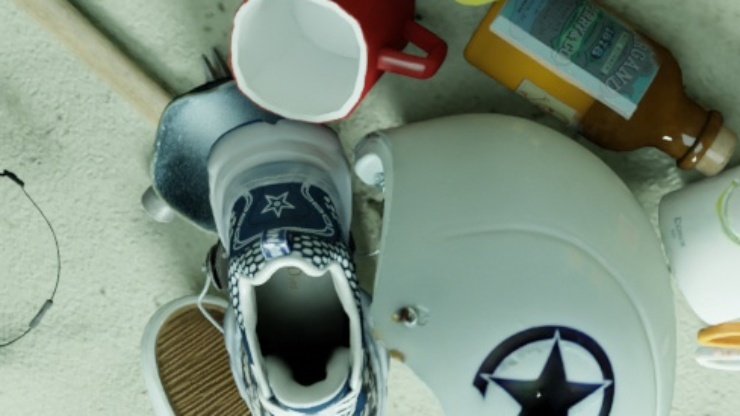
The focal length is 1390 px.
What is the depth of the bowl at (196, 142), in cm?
86.5
